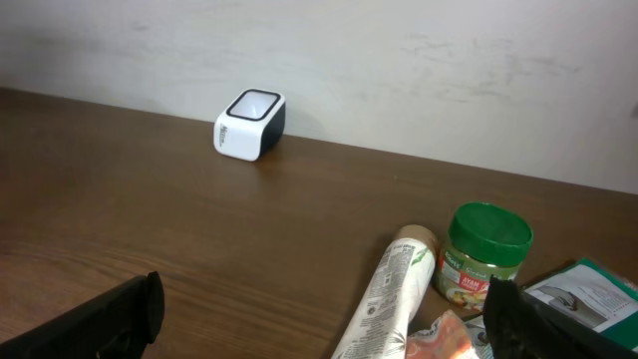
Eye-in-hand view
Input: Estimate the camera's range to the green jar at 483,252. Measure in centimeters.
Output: About 26.9 centimeters
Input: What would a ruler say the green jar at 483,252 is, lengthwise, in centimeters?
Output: About 9.7 centimeters
